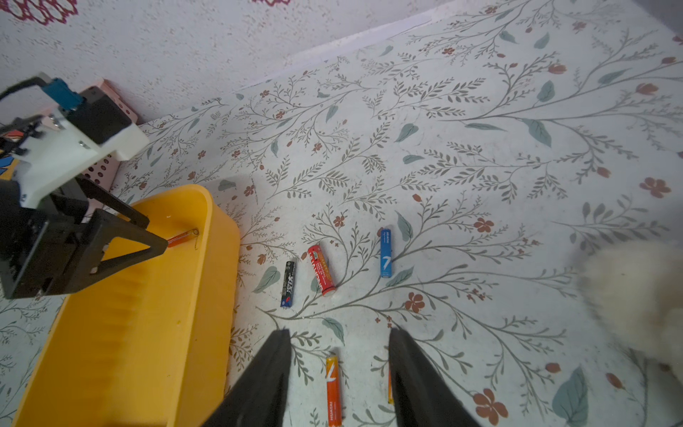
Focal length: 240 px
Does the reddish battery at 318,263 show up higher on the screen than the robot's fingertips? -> Yes.
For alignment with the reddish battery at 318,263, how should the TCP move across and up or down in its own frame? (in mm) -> 21 to the left and 60 down
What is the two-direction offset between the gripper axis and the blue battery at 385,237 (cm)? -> 4.3 to the right and 3.8 down
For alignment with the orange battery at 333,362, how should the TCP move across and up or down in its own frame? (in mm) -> 6 to the left and 104 down
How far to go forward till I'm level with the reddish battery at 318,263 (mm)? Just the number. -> 124
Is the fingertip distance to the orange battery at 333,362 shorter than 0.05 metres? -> No.
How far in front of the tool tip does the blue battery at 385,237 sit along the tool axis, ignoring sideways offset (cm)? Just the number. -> 13.2
